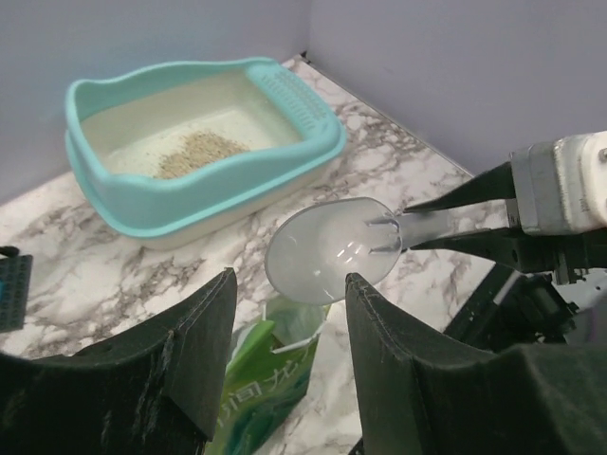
How long is the litter box near (275, 136) please? I need it in cm. Answer: It's 46.9cm long.
Is the scoop near (336, 239) or is the litter box near (275, 136) the farther one from the camera? Answer: It's the litter box.
